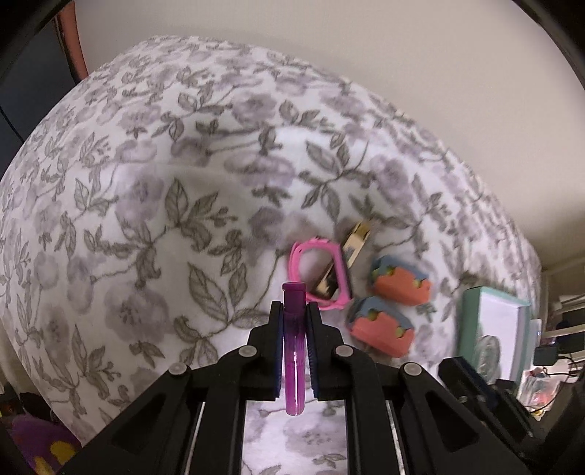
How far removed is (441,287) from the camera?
0.23 metres

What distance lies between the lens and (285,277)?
200 millimetres

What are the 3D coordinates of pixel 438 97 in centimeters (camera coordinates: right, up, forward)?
(25.6, 26.6, 25.8)

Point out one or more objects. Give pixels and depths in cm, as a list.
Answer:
- purple tube [294,340]: 10.9 cm

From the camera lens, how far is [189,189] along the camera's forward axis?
204mm

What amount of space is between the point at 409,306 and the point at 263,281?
0.16m

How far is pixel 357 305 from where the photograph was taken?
0.667 feet

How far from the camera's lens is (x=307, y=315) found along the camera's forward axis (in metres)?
0.11

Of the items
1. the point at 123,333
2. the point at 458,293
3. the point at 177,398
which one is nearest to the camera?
the point at 177,398

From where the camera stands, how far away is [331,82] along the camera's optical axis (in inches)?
11.80

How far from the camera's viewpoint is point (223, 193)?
21.1 centimetres

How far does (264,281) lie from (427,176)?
271 mm

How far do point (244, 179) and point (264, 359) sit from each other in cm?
18.5

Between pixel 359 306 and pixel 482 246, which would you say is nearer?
pixel 359 306

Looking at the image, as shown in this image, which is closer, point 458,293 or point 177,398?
point 177,398

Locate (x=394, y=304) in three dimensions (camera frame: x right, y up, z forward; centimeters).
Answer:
(10.7, -5.6, 21.2)

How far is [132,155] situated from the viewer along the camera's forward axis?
0.20 meters

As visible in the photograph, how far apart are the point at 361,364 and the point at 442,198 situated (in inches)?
11.85
